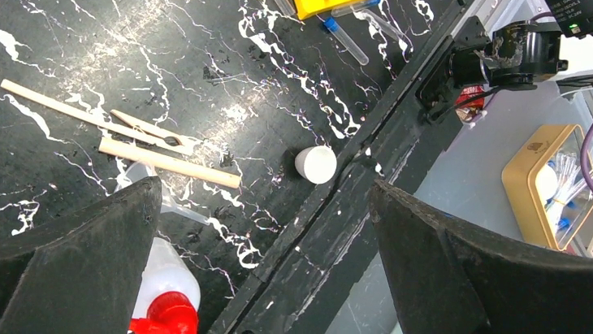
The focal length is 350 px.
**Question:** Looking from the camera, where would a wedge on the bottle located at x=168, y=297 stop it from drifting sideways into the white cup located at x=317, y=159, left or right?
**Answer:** Right

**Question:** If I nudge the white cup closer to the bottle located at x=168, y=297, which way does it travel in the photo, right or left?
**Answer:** Left

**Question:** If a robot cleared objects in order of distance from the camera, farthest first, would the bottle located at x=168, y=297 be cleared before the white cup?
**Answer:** No

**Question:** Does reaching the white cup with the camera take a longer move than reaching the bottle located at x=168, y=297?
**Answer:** Yes

